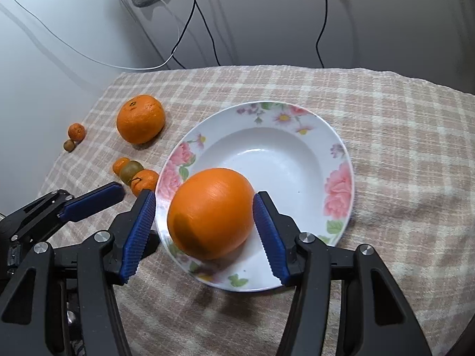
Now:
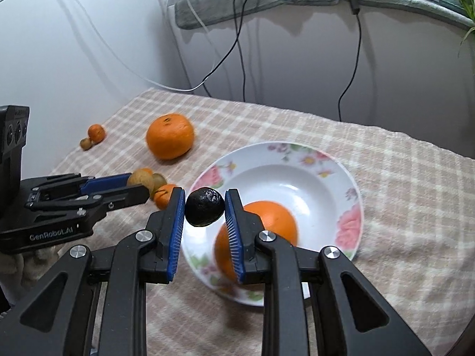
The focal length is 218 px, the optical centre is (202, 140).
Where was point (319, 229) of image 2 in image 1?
[305, 195]
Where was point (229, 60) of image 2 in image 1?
[194, 27]
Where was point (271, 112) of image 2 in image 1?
[242, 71]
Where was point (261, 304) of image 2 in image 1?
[245, 289]
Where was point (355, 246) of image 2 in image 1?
[347, 212]
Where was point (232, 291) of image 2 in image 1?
[213, 277]
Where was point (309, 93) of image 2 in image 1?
[284, 43]
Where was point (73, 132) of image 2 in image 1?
[55, 137]
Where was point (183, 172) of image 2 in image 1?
[159, 154]
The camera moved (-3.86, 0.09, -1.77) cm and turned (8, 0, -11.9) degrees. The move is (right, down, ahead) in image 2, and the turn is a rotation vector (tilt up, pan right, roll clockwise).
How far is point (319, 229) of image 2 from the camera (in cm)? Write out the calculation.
Match in image 1: (305, 195)
Lens distortion: too large to triangulate
Depth by eye: about 17.6 cm
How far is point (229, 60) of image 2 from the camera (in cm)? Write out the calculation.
Match in image 1: (194, 27)
Lens distortion: too large to triangulate
Depth by eye: about 54.3 cm
